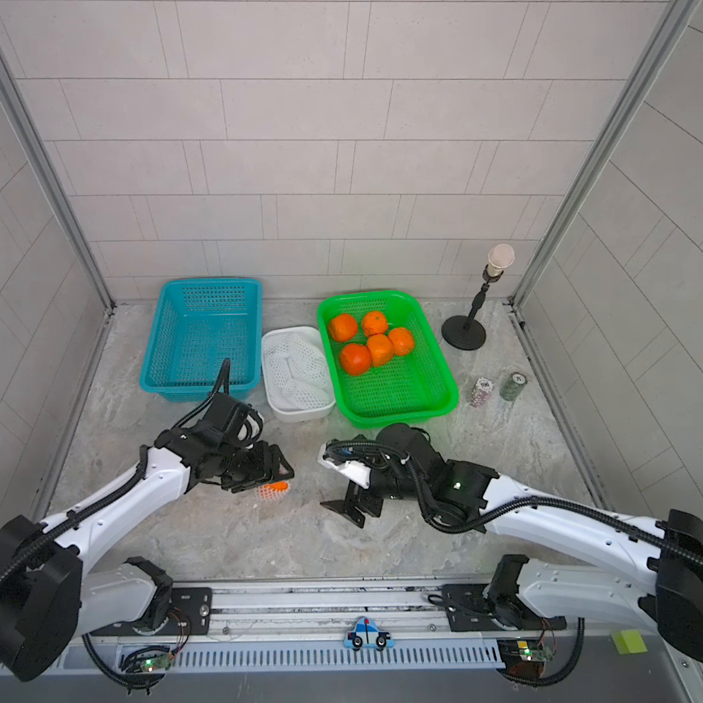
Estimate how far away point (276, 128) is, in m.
0.898
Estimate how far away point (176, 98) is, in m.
0.854
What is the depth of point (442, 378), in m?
0.960
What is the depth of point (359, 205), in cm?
103.6
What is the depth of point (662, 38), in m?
0.755
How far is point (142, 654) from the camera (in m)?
0.719
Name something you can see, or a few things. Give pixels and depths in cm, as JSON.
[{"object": "netted orange front corner", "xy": [402, 341], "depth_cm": 105.7}, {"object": "green plastic basket", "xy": [388, 365], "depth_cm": 107.8}, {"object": "green sticky note block", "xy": [626, 642], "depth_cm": 68.8}, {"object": "white plastic tub", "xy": [298, 372], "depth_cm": 102.3}, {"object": "black stand with bulb", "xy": [466, 333], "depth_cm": 114.0}]
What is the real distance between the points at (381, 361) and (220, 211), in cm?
53.4
